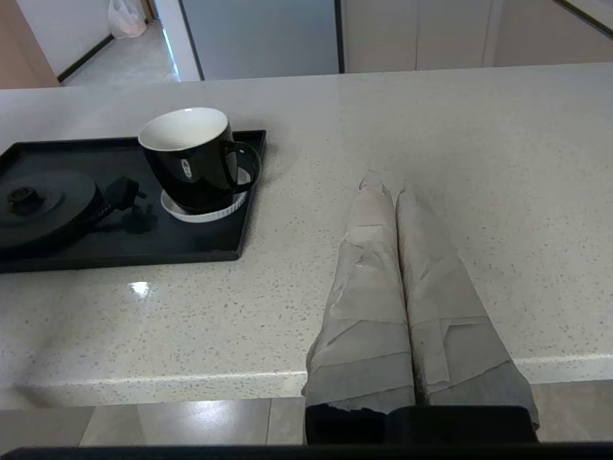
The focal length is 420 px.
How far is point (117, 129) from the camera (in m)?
0.583
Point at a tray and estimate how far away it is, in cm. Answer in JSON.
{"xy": [178, 242], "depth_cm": 42.2}
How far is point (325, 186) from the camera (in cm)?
48.5
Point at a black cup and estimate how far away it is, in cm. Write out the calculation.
Position in the image: (192, 158)
Opposite edges: (162, 186), (230, 129)
Size in pixels = sqrt((230 - 162)**2 + (186 - 129)**2) = 89 px
True size ~ 9.0 cm
Depth = focal length * true size / size in pixels = 420 * 9.0 / 89 = 42.5 cm
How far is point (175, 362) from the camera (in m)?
0.330
